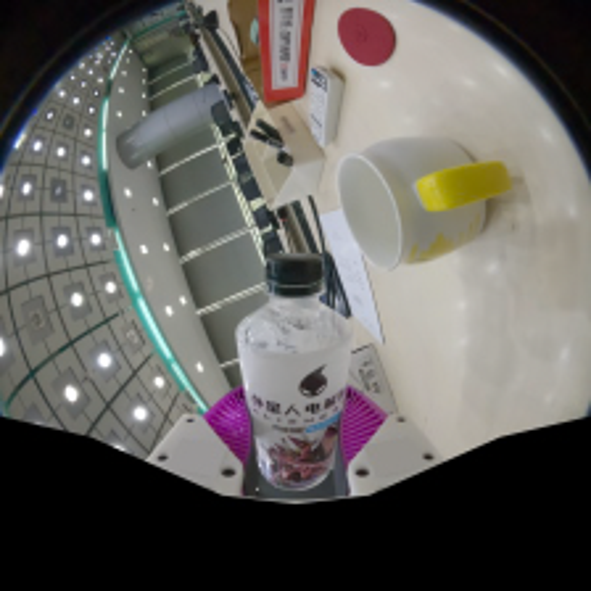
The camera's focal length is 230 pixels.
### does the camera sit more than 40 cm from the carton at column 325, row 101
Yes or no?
no

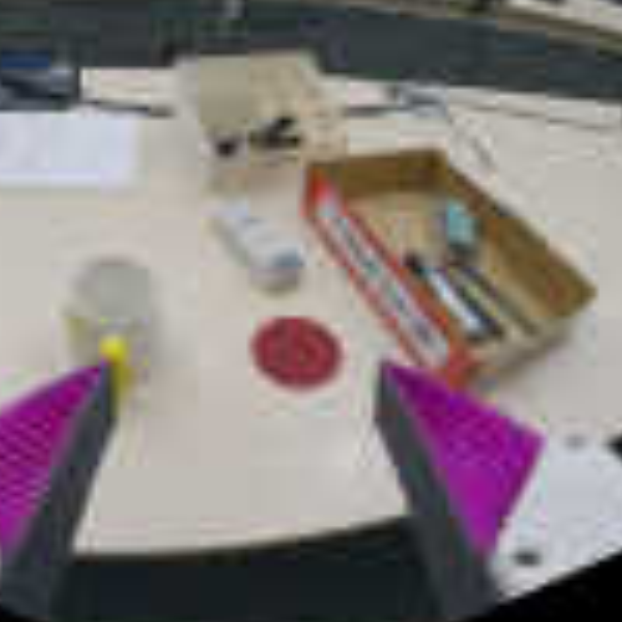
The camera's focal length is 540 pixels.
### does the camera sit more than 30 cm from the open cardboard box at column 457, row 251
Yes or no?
yes

